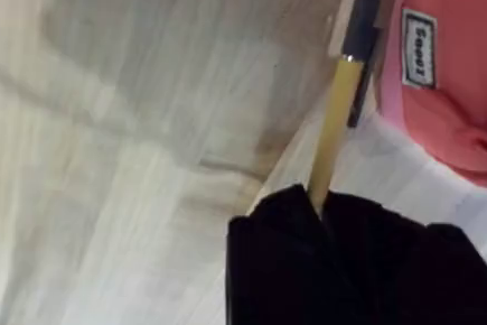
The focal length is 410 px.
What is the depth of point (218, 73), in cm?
22.0
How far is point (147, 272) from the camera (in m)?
0.307
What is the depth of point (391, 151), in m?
0.258
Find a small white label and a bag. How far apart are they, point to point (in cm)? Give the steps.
Small white label: at (418, 24), depth ≈ 17.6 cm
Bag: at (480, 80), depth ≈ 15.7 cm
Gap across the image ≈ 3.2 cm
Depth gap = 17.6 - 15.7 = 1.9 cm
Straight-line distance = sqrt(gap across the image^2 + depth gap^2) = sqrt(3.2^2 + 1.9^2) = 3.7 cm
